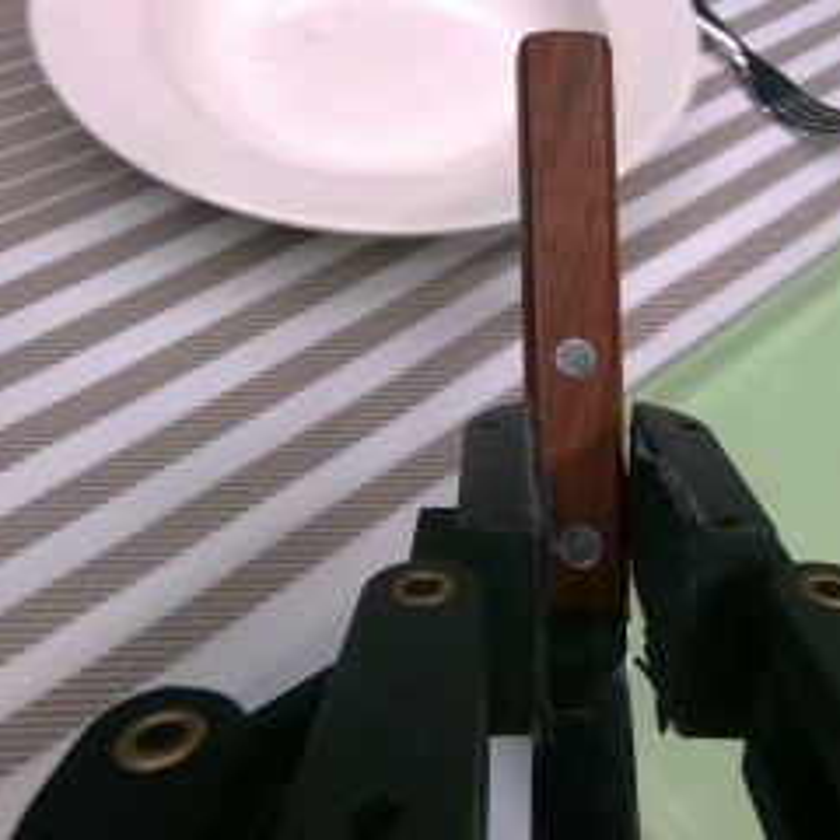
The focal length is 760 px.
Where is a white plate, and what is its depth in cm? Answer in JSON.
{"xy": [316, 113], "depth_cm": 25.6}
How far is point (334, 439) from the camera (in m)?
0.204
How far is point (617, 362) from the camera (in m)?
0.097
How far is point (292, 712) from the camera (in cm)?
6.4
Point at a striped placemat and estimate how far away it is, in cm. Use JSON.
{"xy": [131, 393], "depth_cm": 20.4}
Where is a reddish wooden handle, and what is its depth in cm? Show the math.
Pixel: (568, 180)
Edges: (527, 327), (618, 324)
Size in the image = sqrt((618 - 527)^2 + (327 - 324)^2) = 91 px
Actual size: about 1.2 cm
Distance from the camera = focal length * actual size / size in the image = 760 * 1.2 / 91 = 10.0 cm
